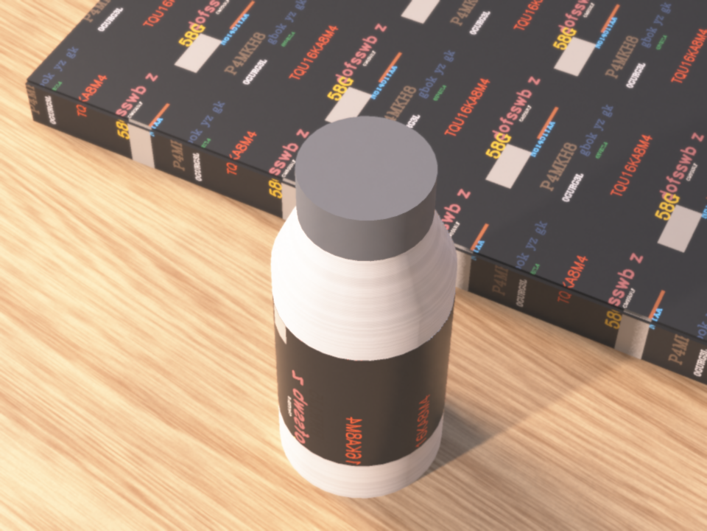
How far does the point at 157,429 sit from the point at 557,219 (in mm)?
123

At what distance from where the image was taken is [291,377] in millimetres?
358

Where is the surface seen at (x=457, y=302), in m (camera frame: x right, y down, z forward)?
(0.029, 0.010, 0.424)

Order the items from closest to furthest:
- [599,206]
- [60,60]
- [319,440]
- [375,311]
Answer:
[375,311] → [319,440] → [599,206] → [60,60]

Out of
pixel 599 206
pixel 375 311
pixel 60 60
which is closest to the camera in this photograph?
pixel 375 311

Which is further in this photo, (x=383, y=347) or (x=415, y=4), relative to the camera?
(x=415, y=4)

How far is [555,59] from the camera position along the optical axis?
0.463 metres

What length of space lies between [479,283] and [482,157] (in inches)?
1.53

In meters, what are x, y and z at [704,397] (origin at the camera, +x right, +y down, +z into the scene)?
(0.093, 0.035, 0.405)

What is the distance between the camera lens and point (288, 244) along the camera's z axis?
13.20 inches

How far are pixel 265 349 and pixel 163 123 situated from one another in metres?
0.078

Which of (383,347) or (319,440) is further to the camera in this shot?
(319,440)

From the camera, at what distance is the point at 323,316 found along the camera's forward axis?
33.1 cm

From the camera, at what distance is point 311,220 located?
320 millimetres

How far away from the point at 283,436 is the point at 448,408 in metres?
0.045

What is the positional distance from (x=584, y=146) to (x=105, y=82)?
14.2 centimetres

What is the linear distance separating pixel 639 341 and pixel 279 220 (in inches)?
4.30

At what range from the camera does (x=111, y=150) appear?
1.507 ft

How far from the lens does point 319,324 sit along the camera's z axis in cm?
33.3

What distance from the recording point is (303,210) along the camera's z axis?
32.1 cm

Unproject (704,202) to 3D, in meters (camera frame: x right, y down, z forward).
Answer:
(0.098, -0.018, 0.426)

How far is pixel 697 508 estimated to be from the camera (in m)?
0.383

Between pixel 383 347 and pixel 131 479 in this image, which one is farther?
pixel 131 479
